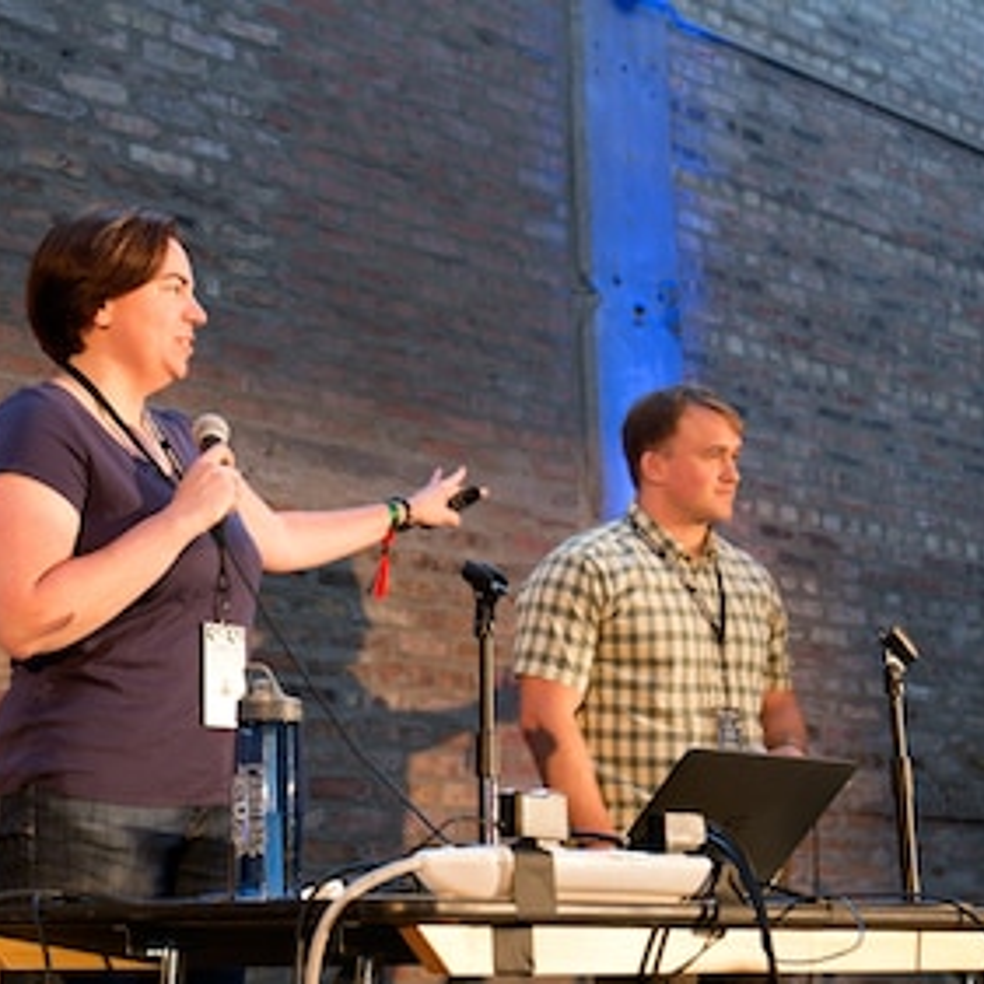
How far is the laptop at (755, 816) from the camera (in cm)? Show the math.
Edge pixels: (629, 844), (854, 766)
Physical size ~ 29.9 cm
Size in pixels = sqrt((854 - 629)**2 + (844 - 766)**2) = 238 px
Focal length ~ 1810 px
Distance = focal length * physical size / size in pixels = 1810 * 29.9 / 238 = 227.4 cm
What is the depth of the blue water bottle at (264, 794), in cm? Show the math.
Edge pixels: (265, 664), (262, 898)
Physical size ~ 24.3 cm
Size in pixels = sqrt((265 - 262)**2 + (898 - 664)**2) = 234 px
Distance = focal length * physical size / size in pixels = 1810 * 24.3 / 234 = 188.0 cm
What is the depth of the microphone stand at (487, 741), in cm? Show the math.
Edge pixels: (475, 559), (494, 843)
Physical size ~ 36.3 cm
Size in pixels = sqrt((494 - 475)**2 + (843 - 559)**2) = 285 px
Distance = focal length * physical size / size in pixels = 1810 * 36.3 / 285 = 230.5 cm
